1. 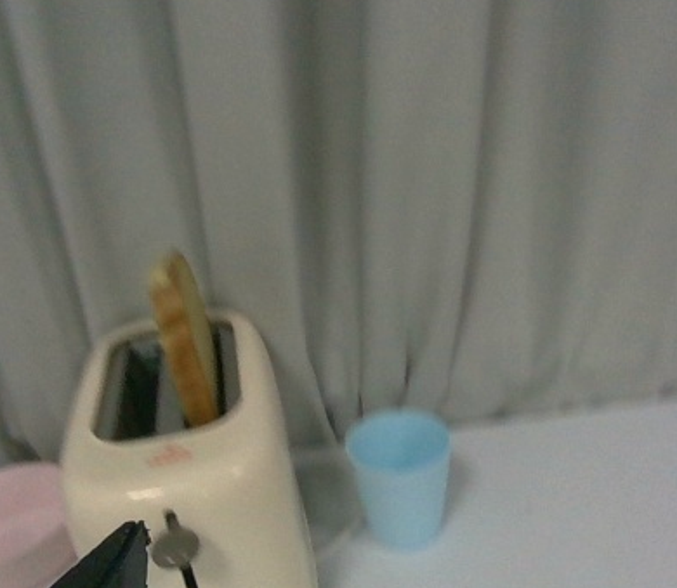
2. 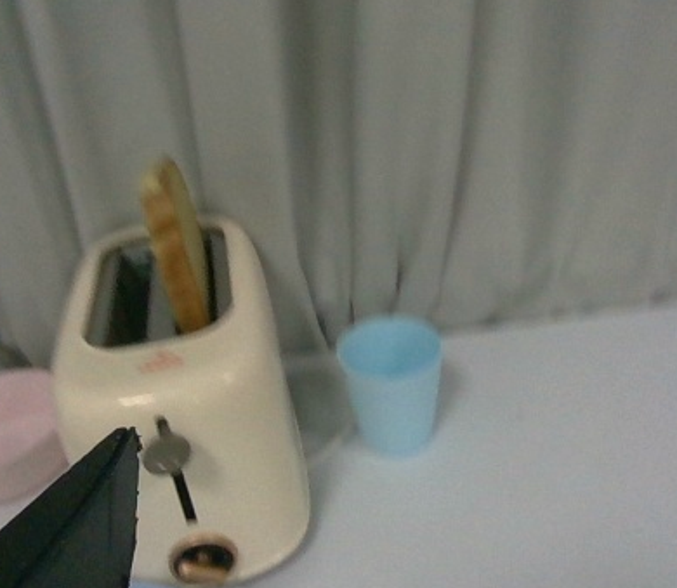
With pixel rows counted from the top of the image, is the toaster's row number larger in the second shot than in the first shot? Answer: no
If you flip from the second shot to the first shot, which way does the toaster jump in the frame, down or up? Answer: down
